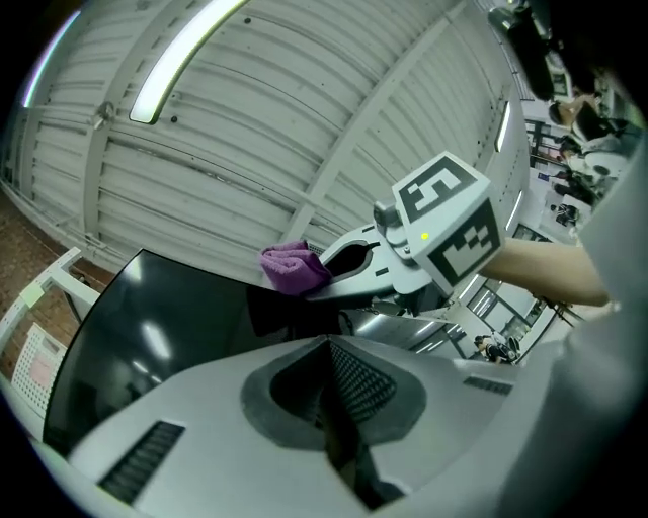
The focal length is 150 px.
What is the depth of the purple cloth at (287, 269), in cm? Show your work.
True size ≈ 4.8 cm
Endpoints: (270, 279), (316, 255)
Size in pixels = √((316 - 270)² + (279 - 255)²) = 52 px
Depth = focal length · true size / size in pixels = 150 · 4.8 / 52 = 13.8 cm
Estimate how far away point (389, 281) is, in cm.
12.1
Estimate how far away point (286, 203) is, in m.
1.219
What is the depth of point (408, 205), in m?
0.104
